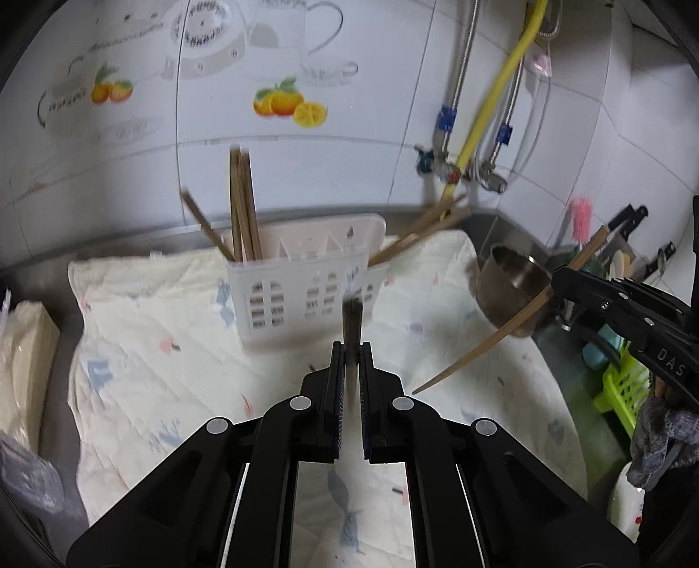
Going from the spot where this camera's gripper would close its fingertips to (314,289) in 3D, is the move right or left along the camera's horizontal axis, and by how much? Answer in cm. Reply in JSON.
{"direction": "left", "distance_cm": 4.0}

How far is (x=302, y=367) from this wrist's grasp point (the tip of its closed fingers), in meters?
0.208

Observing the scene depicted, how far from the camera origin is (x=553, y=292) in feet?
0.454

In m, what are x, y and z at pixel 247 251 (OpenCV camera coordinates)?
(-0.091, -0.027, 0.220)

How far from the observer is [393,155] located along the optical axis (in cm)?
39.4

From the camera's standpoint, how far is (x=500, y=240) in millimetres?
566

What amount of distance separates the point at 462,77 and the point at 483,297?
373mm

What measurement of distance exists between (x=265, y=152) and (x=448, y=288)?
39.0cm

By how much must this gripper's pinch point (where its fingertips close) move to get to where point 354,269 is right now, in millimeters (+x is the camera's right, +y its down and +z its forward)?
(3, -49, 166)

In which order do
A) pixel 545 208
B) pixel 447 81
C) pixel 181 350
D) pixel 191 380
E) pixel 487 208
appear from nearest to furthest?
pixel 191 380 < pixel 181 350 < pixel 447 81 < pixel 545 208 < pixel 487 208

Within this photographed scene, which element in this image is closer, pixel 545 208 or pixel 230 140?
pixel 230 140

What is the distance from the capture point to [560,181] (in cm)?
40.9

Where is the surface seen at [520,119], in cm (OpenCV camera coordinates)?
(36.6, -35.4, 41.9)

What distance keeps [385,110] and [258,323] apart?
0.338 metres

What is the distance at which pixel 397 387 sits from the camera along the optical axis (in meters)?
0.087

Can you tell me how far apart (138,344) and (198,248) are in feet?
0.530

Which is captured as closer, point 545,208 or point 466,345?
point 466,345

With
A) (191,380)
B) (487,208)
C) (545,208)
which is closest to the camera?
(191,380)

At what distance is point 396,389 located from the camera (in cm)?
8.6

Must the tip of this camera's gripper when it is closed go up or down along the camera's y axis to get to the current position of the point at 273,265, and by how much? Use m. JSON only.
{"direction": "up", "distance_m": 0.050}

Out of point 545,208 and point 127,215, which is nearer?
point 127,215

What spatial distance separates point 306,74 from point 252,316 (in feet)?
0.992

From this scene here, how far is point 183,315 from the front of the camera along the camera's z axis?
1.077ft

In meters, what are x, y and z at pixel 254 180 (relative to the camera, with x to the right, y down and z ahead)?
(-0.134, -0.140, 0.334)

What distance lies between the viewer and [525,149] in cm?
46.1

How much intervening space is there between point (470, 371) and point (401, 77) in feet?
1.441

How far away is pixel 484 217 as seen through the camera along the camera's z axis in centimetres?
54.9
